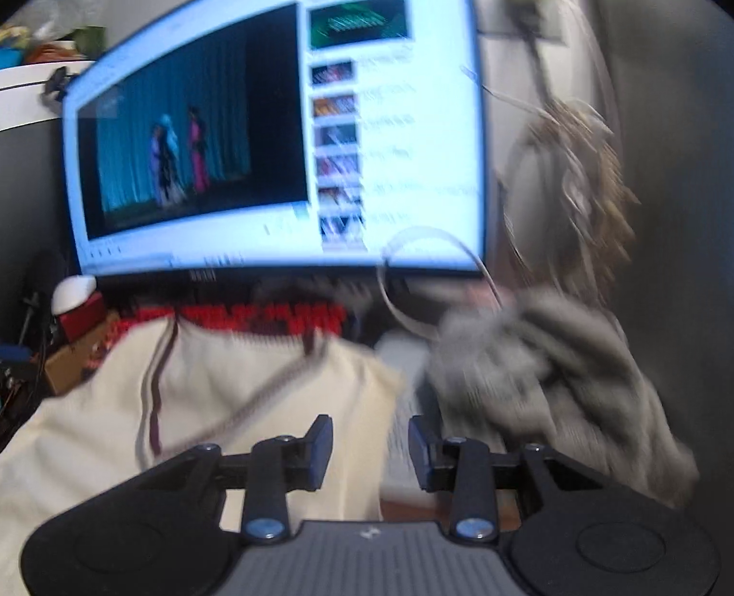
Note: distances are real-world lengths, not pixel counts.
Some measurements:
(1) What is the Euclidean distance between point (x=404, y=375) and point (x=166, y=538)? A rough figure will do.
Solution: 26 cm.
(2) closest to cam between point (x=249, y=400) and point (x=483, y=328)?
Solution: Point (x=483, y=328).
(3) I need to know which is nearer the camera, point (x=404, y=375) or point (x=166, y=538).
Solution: Point (x=166, y=538).
(4) What is the distance between the camera and point (x=619, y=285)? A rough figure will do.
Solution: 24 cm.
(5) between point (x=582, y=160) and point (x=581, y=75) which is further from camera
Solution: Point (x=581, y=75).
